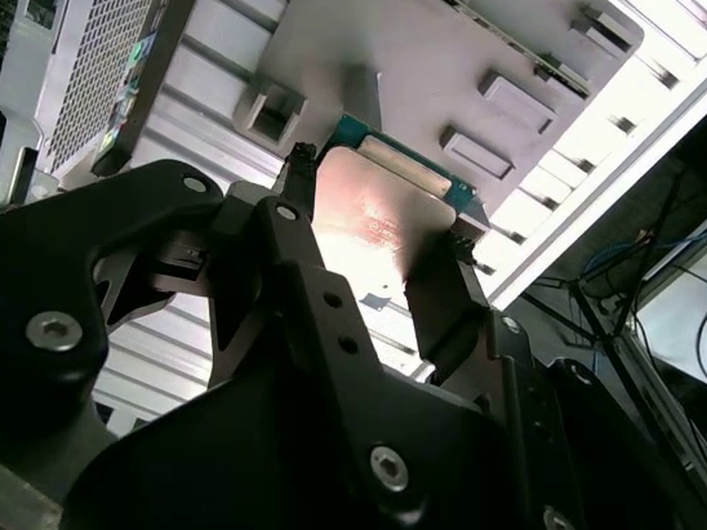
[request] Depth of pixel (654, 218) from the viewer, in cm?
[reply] 139.0 cm
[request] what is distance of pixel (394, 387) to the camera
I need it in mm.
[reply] 84 mm
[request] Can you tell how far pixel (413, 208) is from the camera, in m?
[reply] 0.145 m
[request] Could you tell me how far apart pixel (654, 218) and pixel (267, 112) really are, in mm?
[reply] 1347 mm
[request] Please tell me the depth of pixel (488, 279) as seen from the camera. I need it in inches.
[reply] 18.6 in
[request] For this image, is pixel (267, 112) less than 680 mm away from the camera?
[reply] yes
